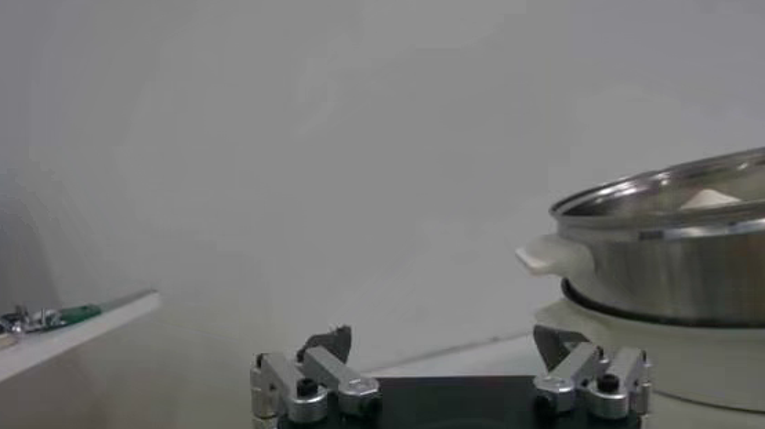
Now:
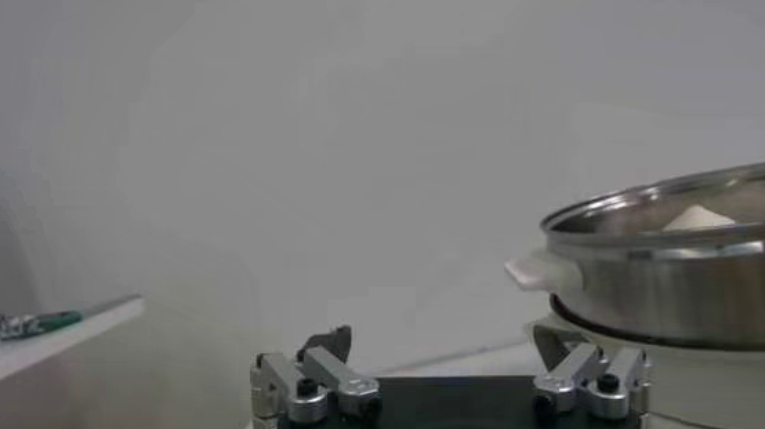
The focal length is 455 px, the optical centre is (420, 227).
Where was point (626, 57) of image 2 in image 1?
[634, 43]
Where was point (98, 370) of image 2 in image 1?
[117, 364]
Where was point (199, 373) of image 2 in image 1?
[215, 366]
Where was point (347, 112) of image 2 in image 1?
[355, 105]
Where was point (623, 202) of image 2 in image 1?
[633, 187]
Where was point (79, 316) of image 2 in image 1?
[99, 310]
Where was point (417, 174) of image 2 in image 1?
[426, 166]
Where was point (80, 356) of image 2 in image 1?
[100, 351]
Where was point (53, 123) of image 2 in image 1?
[68, 123]
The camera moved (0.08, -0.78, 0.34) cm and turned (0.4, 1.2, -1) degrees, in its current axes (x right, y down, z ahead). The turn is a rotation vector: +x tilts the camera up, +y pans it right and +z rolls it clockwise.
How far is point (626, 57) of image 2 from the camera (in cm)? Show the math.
Match in image 1: (634, 43)
Lens distortion: small
With the camera's turn undone = (634, 43) rotated by (-0.4, -1.2, 1) degrees = (625, 52)
Disparity in y = 52 - 57 = -5 px, too small to triangulate
Estimated depth ~ 65.3 cm
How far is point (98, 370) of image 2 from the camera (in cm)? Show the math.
Match in image 1: (117, 364)
Lens distortion: small
With the camera's turn undone = (117, 364) rotated by (-0.4, -1.2, 1) degrees = (100, 364)
Disparity in y = 364 - 370 = -6 px, too small to triangulate
Estimated depth ~ 69.8 cm
